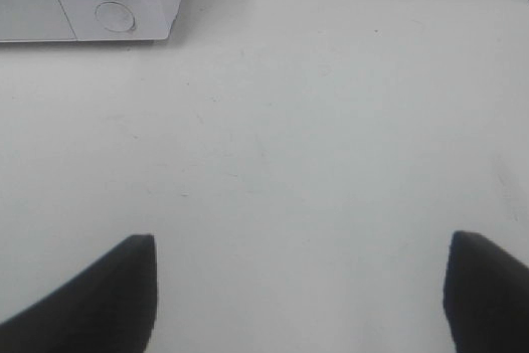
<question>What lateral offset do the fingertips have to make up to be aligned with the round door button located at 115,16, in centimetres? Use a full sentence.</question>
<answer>In the left-right direction, the round door button located at 115,16 is displaced from the claw by 17.3 cm to the left.</answer>
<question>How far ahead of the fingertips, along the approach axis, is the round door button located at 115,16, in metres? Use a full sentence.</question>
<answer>Along where the gripper points, the separation between its tips and the round door button located at 115,16 is 0.407 m.</answer>
